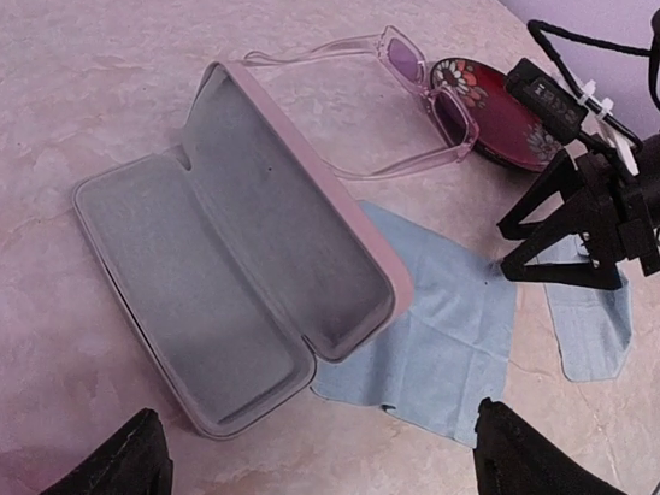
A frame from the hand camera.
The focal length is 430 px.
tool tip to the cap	no cap in view
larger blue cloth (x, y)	(448, 317)
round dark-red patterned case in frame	yes
